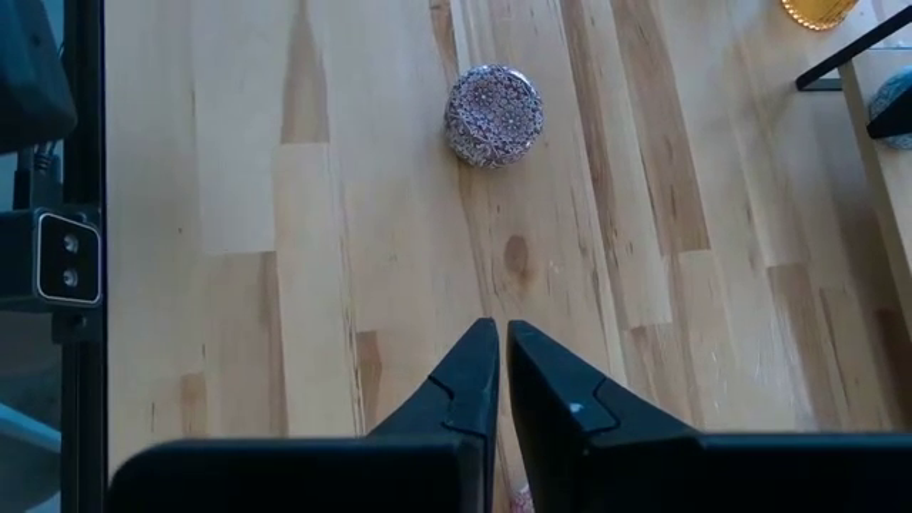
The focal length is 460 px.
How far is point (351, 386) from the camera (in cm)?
28.6
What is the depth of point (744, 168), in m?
0.37
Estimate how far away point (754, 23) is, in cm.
39.4
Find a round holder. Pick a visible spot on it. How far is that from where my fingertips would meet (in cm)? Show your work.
Where the fingertips would meet: at (510, 336), depth ≈ 10.9 cm
Round holder: at (495, 116), depth ≈ 29.0 cm
Ahead = object depth − fingertip depth = 29.0 − 10.9 = 18.1 cm
Right of the fingertips ≈ 0.8 cm
Down from the fingertips ≈ -10.7 cm
Total distance = √(ahead² + right² + down²) = √(18.1² + 0.8² + (-10.7)²) = 21.0 cm
